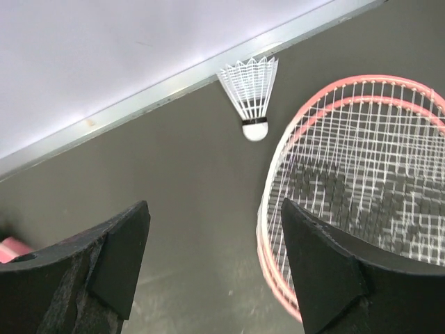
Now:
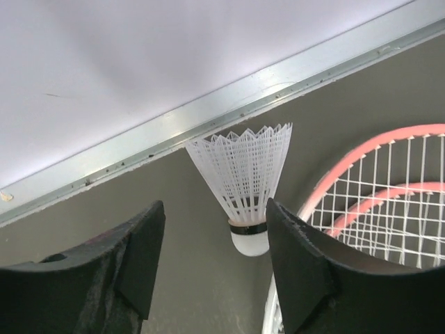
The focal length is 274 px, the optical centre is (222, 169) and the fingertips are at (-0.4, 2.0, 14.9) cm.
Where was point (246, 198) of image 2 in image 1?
[251, 101]
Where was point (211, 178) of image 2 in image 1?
[231, 90]
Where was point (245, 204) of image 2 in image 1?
[251, 105]
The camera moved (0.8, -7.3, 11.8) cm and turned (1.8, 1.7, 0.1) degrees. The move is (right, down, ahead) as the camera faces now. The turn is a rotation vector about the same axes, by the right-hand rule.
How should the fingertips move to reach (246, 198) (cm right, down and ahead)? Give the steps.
Same point in image 1: (251, 101)
Lens distortion: small
Without the rotation = (251, 101) rotated by (-1.8, -1.7, -0.1) degrees = (243, 110)
Shift in y = 110 - 198 = -88 px
Pixels from centre = 110 - 169 = -59 px
Depth = (focal length * move down - pixels from centre * move ahead) / shift = (274 * (-7.3) - (-59) * 11.8) / (-88) = (-2000.2 - (-696.2)) / (-88) = -1304 / (-88) = 14.8 cm
Right of the camera = (x - centre x) * depth / focal length = (246 - 222) * 14.8 / 274 = 1.3 cm
Down from the camera = (y - centre y) * depth / focal length = (198 - 169) * 14.8 / 274 = 1.6 cm
Offset = (right, down, depth) - fingertips = (1.3, 1.6, 14.8) - (-0.4, 2.0, 14.9) = (1.7, -0.4, -0.1) cm
Is that point where the fingertips would close? yes
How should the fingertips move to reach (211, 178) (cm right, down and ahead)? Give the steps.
Same point in image 1: (231, 90)
Lens distortion: small
Without the rotation = (231, 90) rotated by (-1.8, -1.7, -0.1) degrees = (223, 99)
Shift in y = 99 - 178 = -79 px
Pixels from centre = 99 - 169 = -70 px
Depth = (focal length * move down - pixels from centre * move ahead) / shift = (274 * (-7.3) - (-70) * 11.8) / (-79) = (-2000.2 - (-826)) / (-79) = -1174.2 / (-79) = 14.9 cm
Right of the camera = (x - centre x) * depth / focal length = (211 - 222) * 14.9 / 274 = -0.6 cm
Down from the camera = (y - centre y) * depth / focal length = (178 - 169) * 14.9 / 274 = 0.5 cm
Offset = (right, down, depth) - fingertips = (-0.6, 0.5, 14.9) - (-0.4, 2.0, 14.9) = (-0.2, -1.5, 0.0) cm
Is that point where the fingertips would close? maybe
